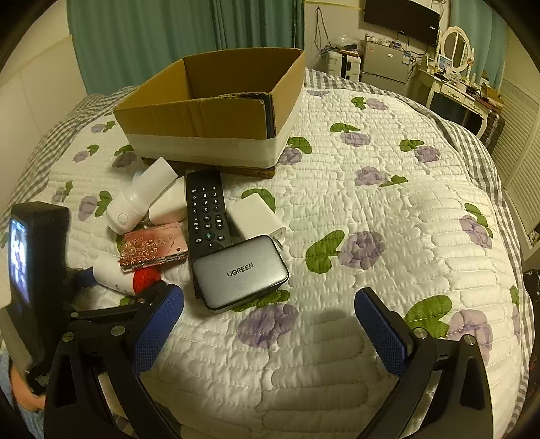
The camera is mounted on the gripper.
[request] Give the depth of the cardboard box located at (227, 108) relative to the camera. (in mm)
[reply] 161
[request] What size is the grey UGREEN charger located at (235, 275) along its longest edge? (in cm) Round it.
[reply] 6
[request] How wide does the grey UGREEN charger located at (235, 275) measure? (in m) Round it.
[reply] 0.04
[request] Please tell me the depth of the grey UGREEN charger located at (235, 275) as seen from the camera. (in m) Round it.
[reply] 0.15
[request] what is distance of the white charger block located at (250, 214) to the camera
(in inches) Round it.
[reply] 8
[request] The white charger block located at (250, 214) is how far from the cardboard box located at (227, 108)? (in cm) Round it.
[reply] 10
